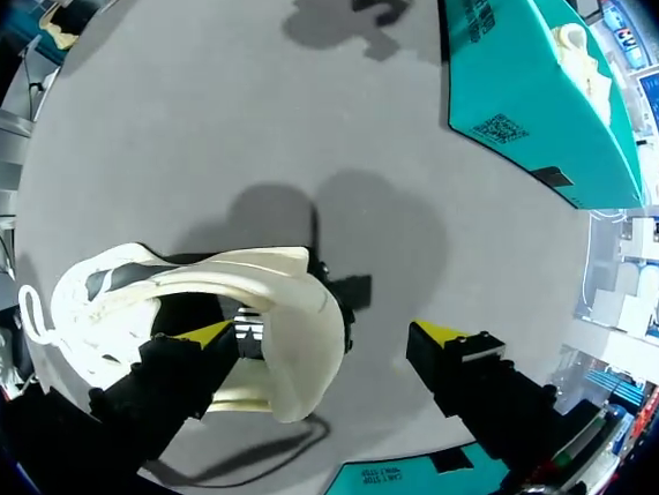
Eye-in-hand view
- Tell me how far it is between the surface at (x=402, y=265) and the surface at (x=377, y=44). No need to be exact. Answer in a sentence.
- The 3D distance between the surface at (x=402, y=265) and the surface at (x=377, y=44) comes to 223 mm.
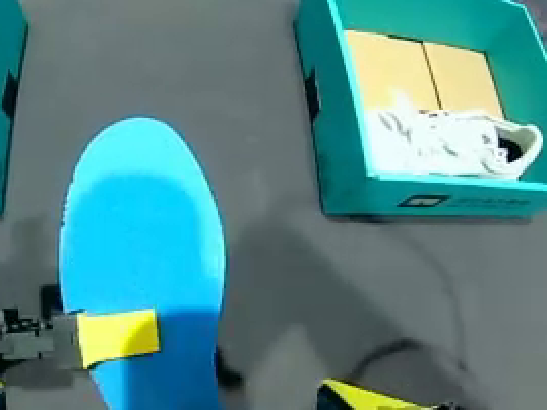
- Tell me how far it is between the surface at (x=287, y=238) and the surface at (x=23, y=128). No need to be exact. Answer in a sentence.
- The 3D distance between the surface at (x=287, y=238) and the surface at (x=23, y=128) comes to 365 mm.
